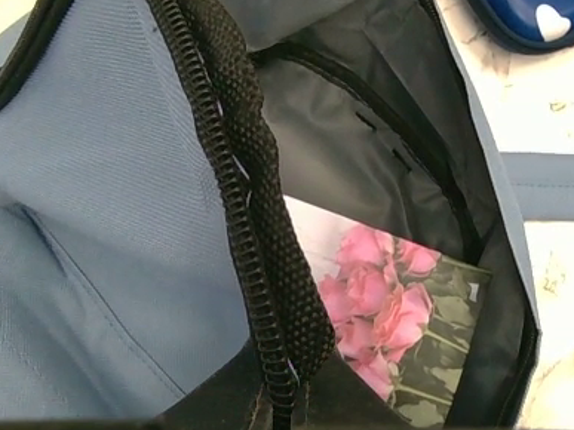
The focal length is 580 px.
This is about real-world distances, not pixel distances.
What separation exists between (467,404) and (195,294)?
0.156 m

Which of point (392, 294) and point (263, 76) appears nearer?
point (392, 294)

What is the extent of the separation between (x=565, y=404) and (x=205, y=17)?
1.143ft

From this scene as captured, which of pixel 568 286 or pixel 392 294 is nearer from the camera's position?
pixel 392 294

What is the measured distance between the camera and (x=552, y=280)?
1.203 ft

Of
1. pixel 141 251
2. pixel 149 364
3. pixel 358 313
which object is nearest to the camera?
pixel 141 251

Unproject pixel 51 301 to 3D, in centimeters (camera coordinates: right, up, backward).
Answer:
(-9.6, -3.6, -24.0)

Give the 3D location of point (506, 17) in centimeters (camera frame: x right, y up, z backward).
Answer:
(13.3, 11.9, -35.0)

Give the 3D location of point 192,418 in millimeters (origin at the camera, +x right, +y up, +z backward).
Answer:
(-13, -29, -81)

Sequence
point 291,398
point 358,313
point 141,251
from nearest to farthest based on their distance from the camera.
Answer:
point 291,398
point 141,251
point 358,313

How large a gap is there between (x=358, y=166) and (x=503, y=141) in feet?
0.345

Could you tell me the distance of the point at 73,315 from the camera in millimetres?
237

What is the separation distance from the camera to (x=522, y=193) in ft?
1.214

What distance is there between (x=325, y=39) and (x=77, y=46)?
0.188 metres

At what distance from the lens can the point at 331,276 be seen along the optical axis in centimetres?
27.2

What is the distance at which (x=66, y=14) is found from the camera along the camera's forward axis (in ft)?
0.549

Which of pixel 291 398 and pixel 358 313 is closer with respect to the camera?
pixel 291 398

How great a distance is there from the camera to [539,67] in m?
0.386

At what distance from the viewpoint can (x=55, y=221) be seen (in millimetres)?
229

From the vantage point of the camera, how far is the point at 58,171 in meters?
0.204

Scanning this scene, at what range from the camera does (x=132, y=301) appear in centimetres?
21.8

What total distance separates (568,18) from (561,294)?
0.565ft

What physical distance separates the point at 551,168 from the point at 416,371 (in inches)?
7.37
